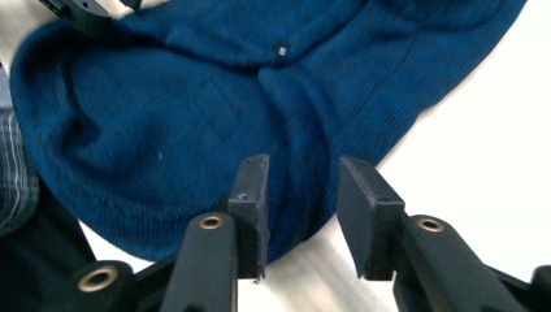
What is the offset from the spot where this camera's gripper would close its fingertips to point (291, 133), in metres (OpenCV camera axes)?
(-0.001, -0.017, 0.023)

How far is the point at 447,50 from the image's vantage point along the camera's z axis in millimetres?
167

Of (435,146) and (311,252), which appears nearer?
(311,252)

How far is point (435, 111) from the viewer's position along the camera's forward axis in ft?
0.52

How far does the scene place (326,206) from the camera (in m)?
0.12

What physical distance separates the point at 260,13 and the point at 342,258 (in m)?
0.17

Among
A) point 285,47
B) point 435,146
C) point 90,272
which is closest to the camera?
point 90,272

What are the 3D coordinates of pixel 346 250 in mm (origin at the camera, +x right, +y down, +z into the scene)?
(33, 44, 130)

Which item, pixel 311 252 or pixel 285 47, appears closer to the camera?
pixel 311 252

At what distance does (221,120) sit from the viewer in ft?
0.53

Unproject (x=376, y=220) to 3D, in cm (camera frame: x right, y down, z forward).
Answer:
(2.4, 1.6, 6.8)

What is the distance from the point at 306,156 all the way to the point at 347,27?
0.10 meters

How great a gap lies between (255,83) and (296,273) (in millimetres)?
109

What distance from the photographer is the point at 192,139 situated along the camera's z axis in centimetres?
15.8

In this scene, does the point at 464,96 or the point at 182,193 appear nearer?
the point at 182,193

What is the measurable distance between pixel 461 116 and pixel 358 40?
7.4 cm

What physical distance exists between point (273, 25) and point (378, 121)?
0.10 meters

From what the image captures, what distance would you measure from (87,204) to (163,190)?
0.03 m

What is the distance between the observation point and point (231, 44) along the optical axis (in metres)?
0.18

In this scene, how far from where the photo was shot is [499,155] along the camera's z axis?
0.470 feet

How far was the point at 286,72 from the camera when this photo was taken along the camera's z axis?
0.17 m

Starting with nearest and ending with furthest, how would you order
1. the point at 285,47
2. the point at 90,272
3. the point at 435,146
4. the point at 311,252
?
the point at 90,272
the point at 311,252
the point at 435,146
the point at 285,47

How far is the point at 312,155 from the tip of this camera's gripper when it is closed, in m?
0.02

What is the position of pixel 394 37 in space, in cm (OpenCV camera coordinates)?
(7.3, -7.3, 17.3)

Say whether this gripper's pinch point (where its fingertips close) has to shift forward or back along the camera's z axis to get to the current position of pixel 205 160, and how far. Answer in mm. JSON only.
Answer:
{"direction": "forward", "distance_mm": 33}

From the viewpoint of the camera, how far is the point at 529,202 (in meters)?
0.13

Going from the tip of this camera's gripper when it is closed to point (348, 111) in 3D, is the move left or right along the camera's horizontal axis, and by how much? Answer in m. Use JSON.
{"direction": "right", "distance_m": 0.030}
